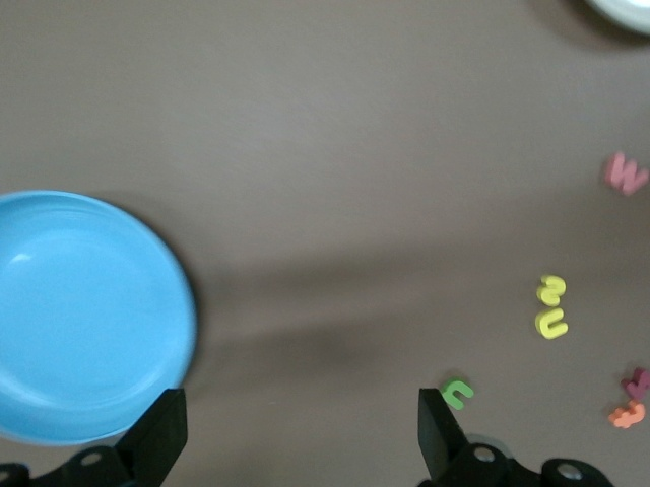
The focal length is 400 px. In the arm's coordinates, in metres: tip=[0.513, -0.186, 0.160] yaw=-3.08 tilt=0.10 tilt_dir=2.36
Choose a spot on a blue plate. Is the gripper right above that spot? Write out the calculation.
Blue plate: pixel (72, 315)
Spot straight below the gripper: (301, 289)
Error right in the image ≈ -0.183 m
Error up in the image ≈ -0.013 m
Image right, in the arm's axes = (cos(yaw), sin(yaw)) = (cos(-3.08), sin(-3.08)) = (-0.998, -0.062)
Image up, in the arm's axes = (-sin(yaw), cos(yaw)) = (0.062, -0.998)
Move = error right · image right + error up · image up = -0.183 · (-0.998, -0.062) + (-0.013) · (0.062, -0.998) = (0.182, 0.024) m
Target = tip + move = (0.513, -0.186) + (0.182, 0.024) = (0.695, -0.162) m
Distance to move = √(0.182² + 0.024²) = 0.184 m
Lined up (within 0.02 m)? 0.184 ≥ 0.02, so no
